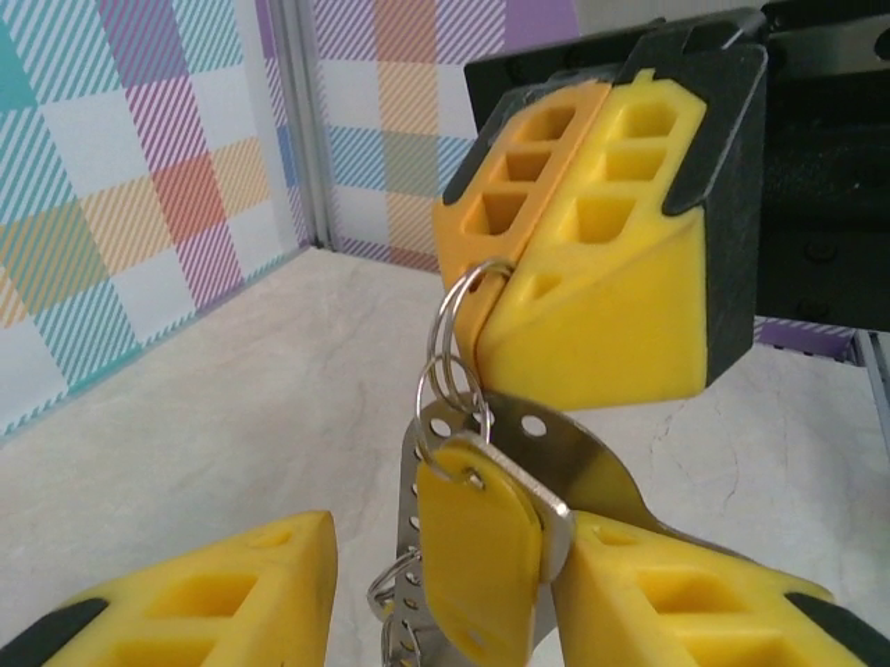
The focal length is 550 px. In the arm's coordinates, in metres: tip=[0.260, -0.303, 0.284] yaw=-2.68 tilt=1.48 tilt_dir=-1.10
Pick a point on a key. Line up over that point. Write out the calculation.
Key: at (480, 555)
Where the gripper would land: (441, 541)
Offset right in the picture ≈ 0.007 m
Offset up in the picture ≈ -0.007 m
Picture right, in the arm's axes = (cos(yaw), sin(yaw)) = (cos(-2.68), sin(-2.68)) = (-0.895, -0.445)
Picture up, in the arm's axes = (-sin(yaw), cos(yaw)) = (0.445, -0.895)
Move = offset right × picture right + offset up × picture up = 0.007 × (-0.895, -0.445) + (-0.007) × (0.445, -0.895) = (-0.009, 0.003) m
Goal = tip + move = (0.260, -0.303) + (-0.009, 0.003) = (0.251, -0.300) m
Distance to move = √((-0.009)² + 0.003²) = 0.009 m
Lined up before the move (within 0.02 m)? 0.009 < 0.02, so yes
